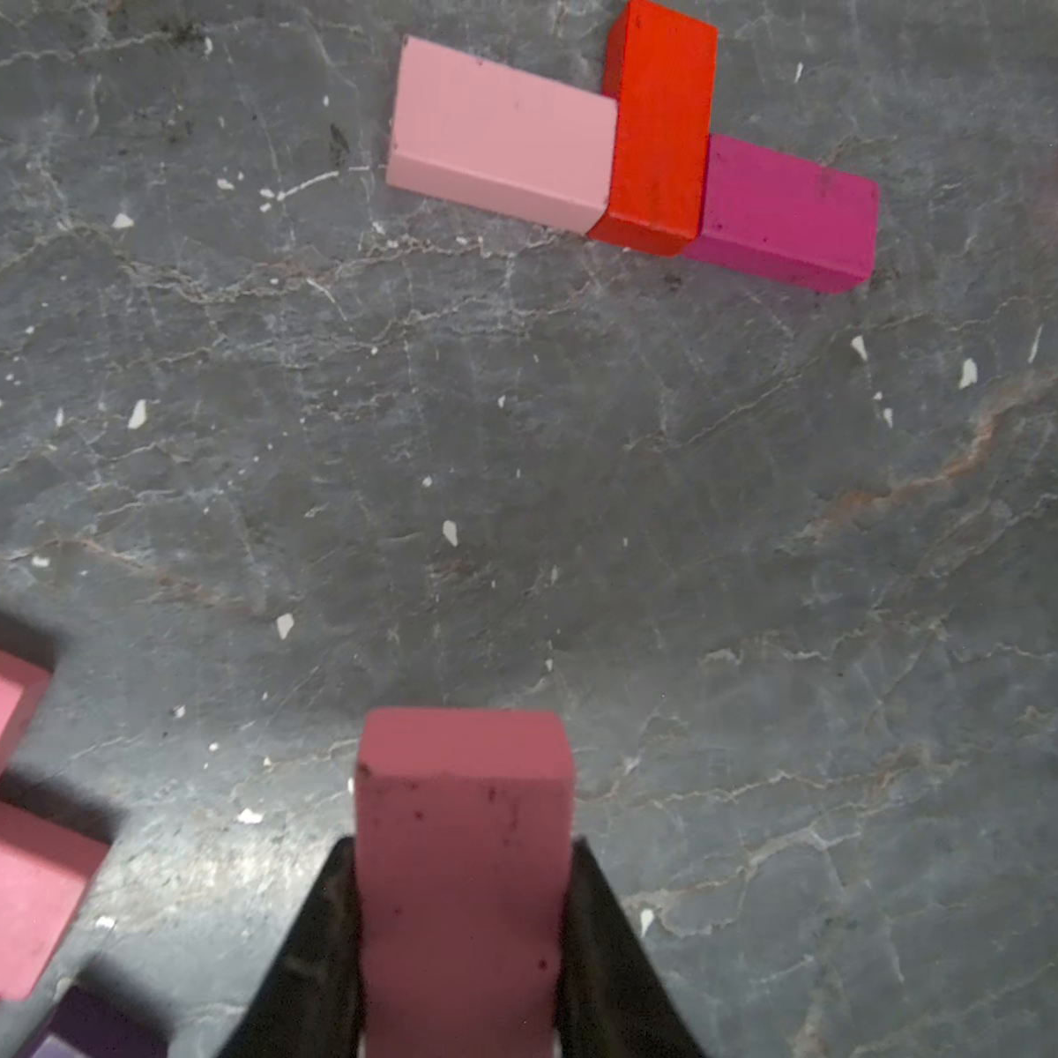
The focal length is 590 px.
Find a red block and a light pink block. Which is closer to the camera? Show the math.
Red block: pixel (465, 777), depth ≈ 7.0 cm
Light pink block: pixel (500, 137), depth ≈ 15.5 cm
Compare the depths: 7.0 < 15.5
Answer: red block
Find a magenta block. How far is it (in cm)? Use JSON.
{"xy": [788, 214], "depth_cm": 17.5}
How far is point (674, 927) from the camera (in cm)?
18.4
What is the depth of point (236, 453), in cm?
15.5
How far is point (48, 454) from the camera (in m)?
0.145
